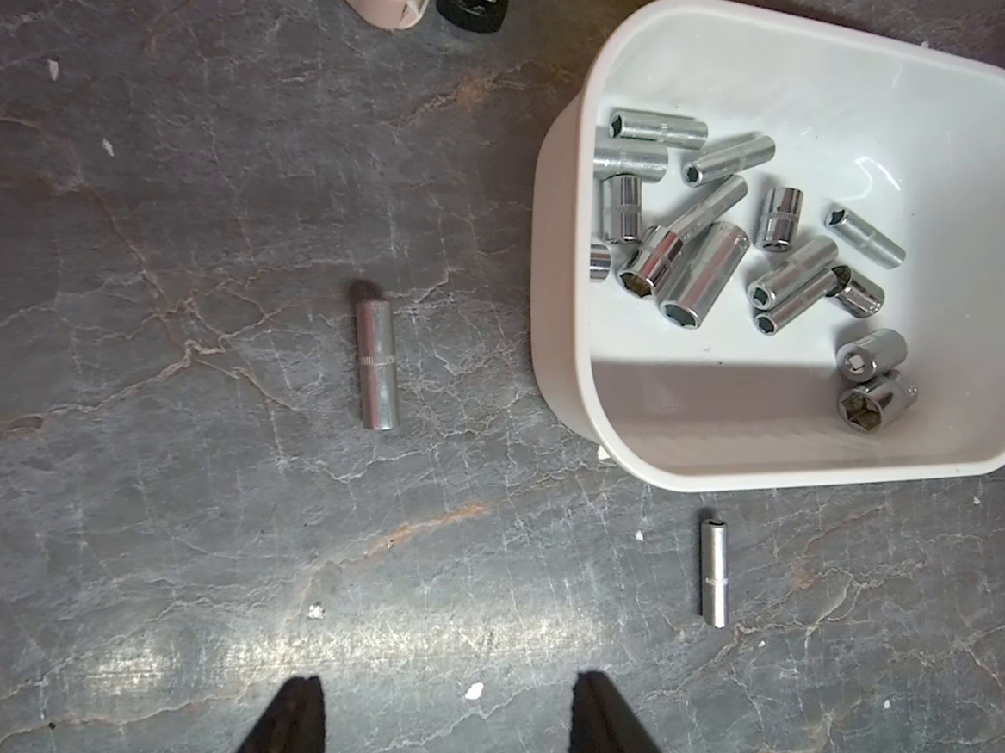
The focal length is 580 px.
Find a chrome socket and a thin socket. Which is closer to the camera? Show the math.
Chrome socket: at (695, 283), depth ≈ 26.4 cm
Thin socket: at (844, 222), depth ≈ 29.8 cm
Comparison: 26.4 < 29.8
Closer to the camera: chrome socket
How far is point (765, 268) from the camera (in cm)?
29.3
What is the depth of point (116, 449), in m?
0.21
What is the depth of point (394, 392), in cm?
23.4
